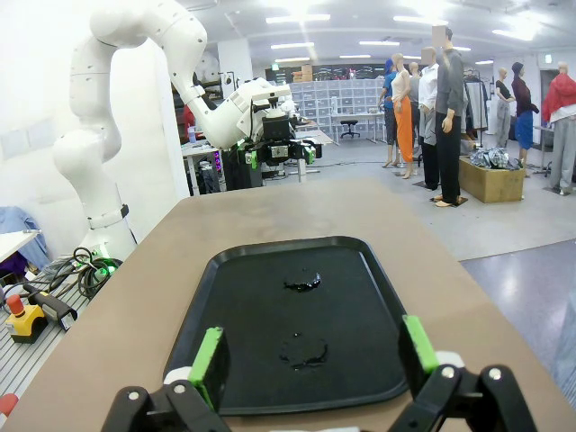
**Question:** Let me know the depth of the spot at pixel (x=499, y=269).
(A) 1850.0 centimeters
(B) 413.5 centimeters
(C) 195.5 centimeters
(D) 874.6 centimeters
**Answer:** C

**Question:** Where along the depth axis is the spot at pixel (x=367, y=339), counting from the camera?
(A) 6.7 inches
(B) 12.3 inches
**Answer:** B

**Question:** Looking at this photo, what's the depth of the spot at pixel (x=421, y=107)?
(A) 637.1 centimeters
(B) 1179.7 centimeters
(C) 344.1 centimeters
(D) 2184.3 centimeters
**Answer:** C

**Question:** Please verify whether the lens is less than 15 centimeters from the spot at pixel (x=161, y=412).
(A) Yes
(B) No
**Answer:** A

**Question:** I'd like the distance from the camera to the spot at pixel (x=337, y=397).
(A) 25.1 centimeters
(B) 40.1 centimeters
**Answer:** A

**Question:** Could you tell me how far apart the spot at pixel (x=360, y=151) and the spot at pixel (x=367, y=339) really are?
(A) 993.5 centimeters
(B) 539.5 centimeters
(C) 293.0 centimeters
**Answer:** B

